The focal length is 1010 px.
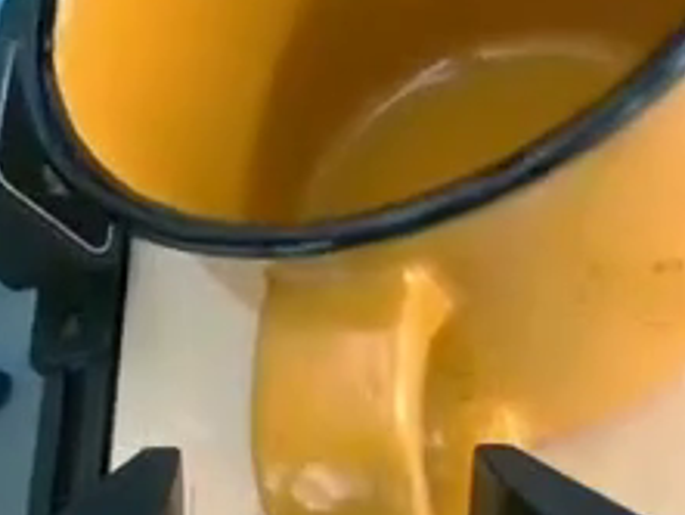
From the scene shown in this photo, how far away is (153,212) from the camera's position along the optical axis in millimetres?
124

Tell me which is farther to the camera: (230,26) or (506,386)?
(230,26)

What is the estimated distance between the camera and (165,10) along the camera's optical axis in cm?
17.8

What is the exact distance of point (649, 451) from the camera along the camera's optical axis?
19.2 cm

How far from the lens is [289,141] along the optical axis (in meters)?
0.212

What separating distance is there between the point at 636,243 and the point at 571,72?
0.087m

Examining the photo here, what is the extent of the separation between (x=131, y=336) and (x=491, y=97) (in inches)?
4.01

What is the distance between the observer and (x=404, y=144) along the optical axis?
223 millimetres

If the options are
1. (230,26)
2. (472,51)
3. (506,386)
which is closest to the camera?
(506,386)

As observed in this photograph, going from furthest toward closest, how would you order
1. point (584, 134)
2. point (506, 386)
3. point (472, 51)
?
point (472, 51)
point (506, 386)
point (584, 134)

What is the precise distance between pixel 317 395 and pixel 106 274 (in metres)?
0.144

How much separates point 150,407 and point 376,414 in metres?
0.128

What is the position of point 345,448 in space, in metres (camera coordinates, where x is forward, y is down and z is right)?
(0.118, 0.022, 0.000)

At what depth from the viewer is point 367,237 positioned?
116 millimetres

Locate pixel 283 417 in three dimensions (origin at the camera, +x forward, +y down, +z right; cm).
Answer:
(12.1, 1.9, -0.7)

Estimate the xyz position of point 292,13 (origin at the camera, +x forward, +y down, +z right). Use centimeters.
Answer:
(20.1, -4.7, -1.0)

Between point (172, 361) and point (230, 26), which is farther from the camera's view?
point (172, 361)

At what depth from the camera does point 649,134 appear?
0.389 ft

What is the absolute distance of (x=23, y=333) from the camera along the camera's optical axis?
57.49 inches

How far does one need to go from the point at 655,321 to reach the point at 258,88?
87mm

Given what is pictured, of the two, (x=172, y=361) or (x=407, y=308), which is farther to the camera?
(x=172, y=361)

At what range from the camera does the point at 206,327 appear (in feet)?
0.787
